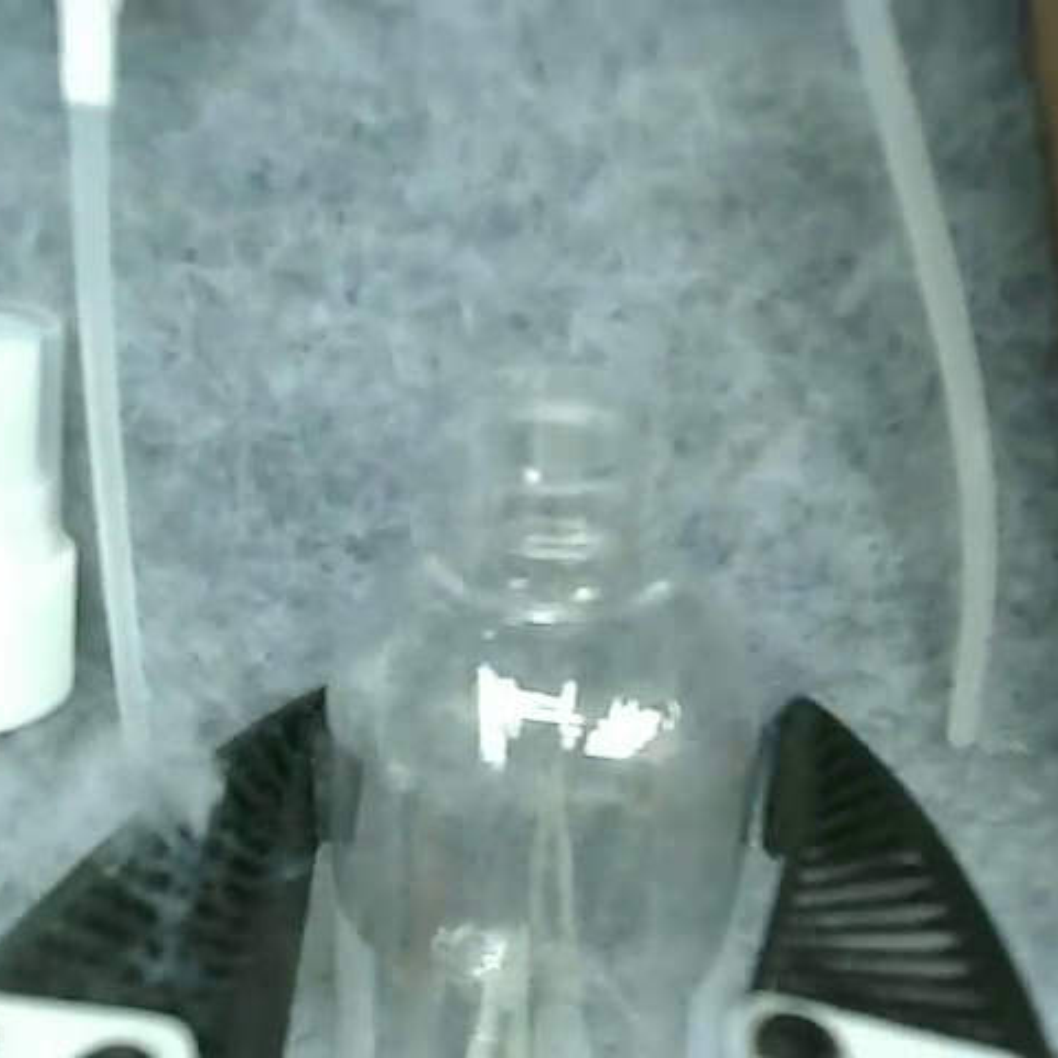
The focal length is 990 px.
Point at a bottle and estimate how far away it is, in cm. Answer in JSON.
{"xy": [543, 717], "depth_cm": 10.2}
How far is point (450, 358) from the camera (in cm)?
10.5
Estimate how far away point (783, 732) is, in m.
0.109
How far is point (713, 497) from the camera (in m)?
0.109
